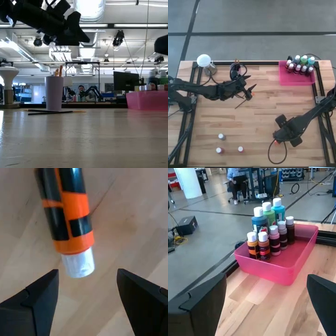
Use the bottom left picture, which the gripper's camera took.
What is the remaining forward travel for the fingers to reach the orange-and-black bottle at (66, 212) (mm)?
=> 11 mm
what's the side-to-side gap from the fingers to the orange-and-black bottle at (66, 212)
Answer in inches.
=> left 0.7 in
